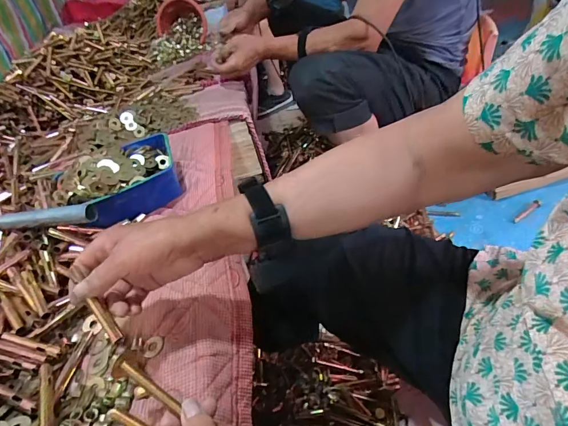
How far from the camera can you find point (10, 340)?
1.378 ft

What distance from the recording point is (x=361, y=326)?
50.3 centimetres

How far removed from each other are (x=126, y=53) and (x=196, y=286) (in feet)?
2.99

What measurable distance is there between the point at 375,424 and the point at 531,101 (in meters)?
0.53

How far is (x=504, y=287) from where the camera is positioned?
426 millimetres

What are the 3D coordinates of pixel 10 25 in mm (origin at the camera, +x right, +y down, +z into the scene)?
(-1173, -805, 1583)

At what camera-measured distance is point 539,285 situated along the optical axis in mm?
271

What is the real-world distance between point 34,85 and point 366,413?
1.05 metres

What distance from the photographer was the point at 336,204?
1.184 ft

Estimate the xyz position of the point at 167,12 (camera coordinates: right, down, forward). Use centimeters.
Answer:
(-40.4, -69.8, 128.2)

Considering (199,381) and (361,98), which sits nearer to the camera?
(199,381)

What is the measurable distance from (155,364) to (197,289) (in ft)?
0.32

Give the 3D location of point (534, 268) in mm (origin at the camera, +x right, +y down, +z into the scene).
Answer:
(189, 42, 279)

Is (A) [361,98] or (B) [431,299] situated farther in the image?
(A) [361,98]

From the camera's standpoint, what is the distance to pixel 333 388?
2.261 feet

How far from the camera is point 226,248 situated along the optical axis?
0.37m

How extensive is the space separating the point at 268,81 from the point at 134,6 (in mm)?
661

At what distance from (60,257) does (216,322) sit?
0.789ft

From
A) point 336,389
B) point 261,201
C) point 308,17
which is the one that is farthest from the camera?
point 308,17

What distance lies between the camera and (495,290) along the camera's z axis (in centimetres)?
42.8

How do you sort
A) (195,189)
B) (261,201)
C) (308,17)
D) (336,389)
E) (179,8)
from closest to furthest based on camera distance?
(261,201), (195,189), (336,389), (308,17), (179,8)

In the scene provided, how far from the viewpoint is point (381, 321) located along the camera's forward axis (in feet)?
1.61

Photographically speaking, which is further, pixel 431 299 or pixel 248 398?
pixel 431 299
